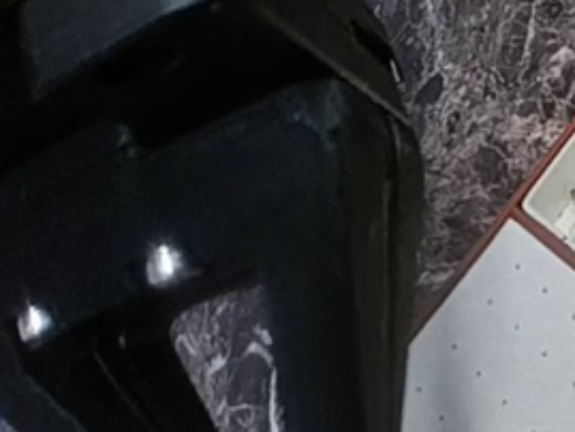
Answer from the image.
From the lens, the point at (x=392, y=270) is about 8.8 cm away.
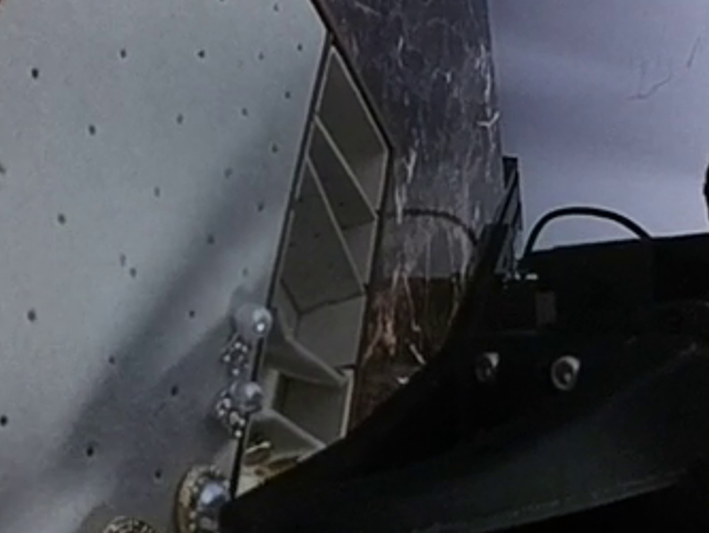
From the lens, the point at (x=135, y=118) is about 11.2 cm away.
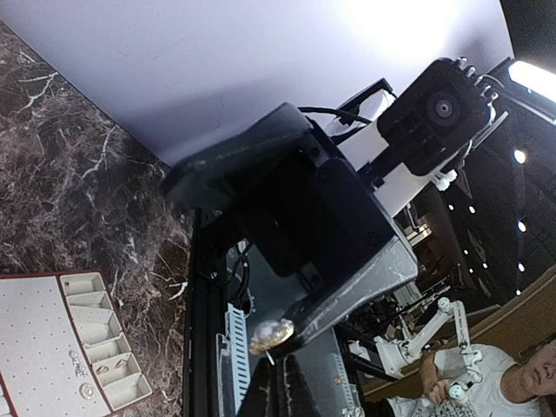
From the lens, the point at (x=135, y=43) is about 51.0 cm away.
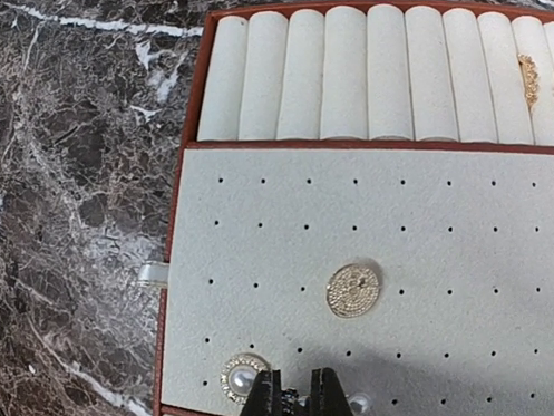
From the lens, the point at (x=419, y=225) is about 10.7 cm away.
